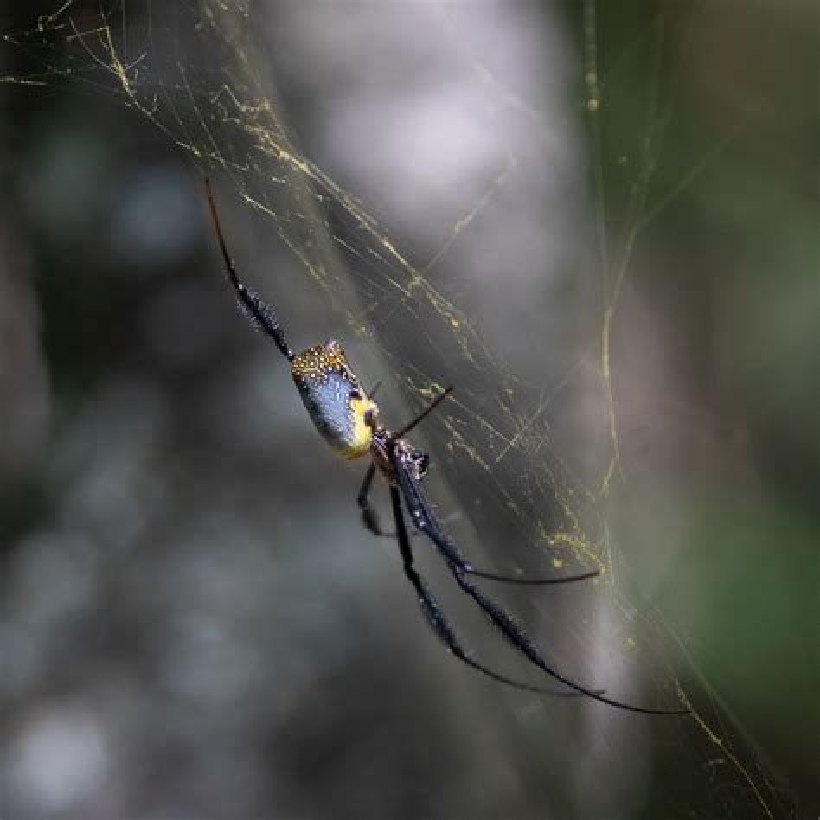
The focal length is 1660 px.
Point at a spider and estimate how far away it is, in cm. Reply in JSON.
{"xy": [402, 481], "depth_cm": 29.6}
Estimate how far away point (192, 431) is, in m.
0.418
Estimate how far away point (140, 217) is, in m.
0.413
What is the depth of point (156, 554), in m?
0.413
